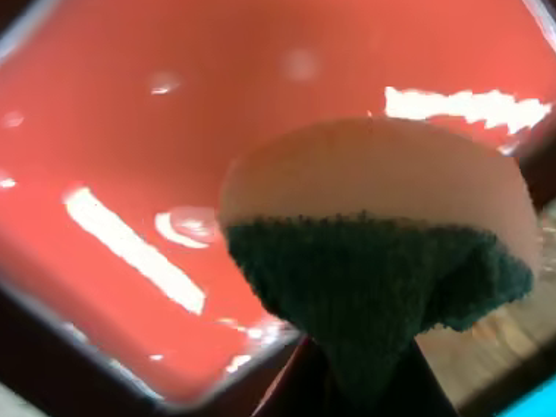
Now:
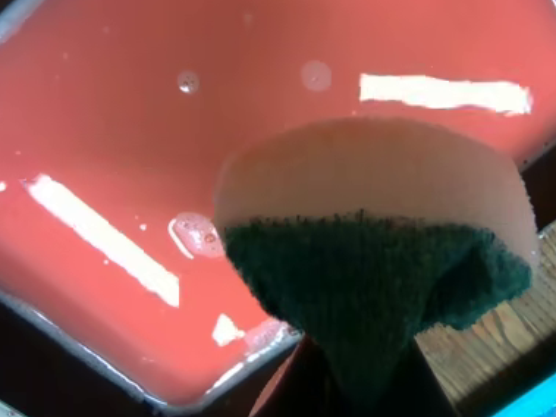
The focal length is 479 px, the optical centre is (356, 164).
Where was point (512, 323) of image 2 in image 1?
[511, 328]
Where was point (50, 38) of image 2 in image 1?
[57, 51]
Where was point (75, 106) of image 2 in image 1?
[80, 113]
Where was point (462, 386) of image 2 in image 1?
[463, 392]
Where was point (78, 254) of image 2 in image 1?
[85, 254]
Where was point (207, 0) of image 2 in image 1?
[199, 12]
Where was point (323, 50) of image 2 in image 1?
[310, 56]
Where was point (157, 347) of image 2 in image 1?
[160, 345]
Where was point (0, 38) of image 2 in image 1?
[12, 52]
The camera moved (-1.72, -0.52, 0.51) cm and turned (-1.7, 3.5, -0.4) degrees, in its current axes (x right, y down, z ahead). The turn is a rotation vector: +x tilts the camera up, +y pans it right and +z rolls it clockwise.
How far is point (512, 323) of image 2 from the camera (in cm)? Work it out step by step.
Match in image 1: (511, 328)
Lens distortion: small
Without the rotation = (511, 328) rotated by (1.7, -3.5, 0.4) degrees = (477, 311)
Shift in x = 477 - 512 = -35 px
Pixels from centre = 477 - 356 = 121 px
Depth = (focal length * move right - pixels from centre * move ahead) / shift = (479 * (-1.72) - 121 * 0.51) / (-35) = (-823.88 - 61.71) / (-35) = -885.59 / (-35) = 25.3 cm
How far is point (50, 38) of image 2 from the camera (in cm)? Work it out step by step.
Match in image 1: (57, 51)
Lens distortion: small
Without the rotation = (57, 51) rotated by (1.7, -3.5, 0.4) degrees = (13, 29)
Shift in x = 13 - 50 = -37 px
Pixels from centre = 13 - 356 = -343 px
Depth = (focal length * move right - pixels from centre * move ahead) / shift = (479 * (-1.72) - (-343) * 0.51) / (-37) = (-823.88 - (-174.93)) / (-37) = -648.95 / (-37) = 17.5 cm
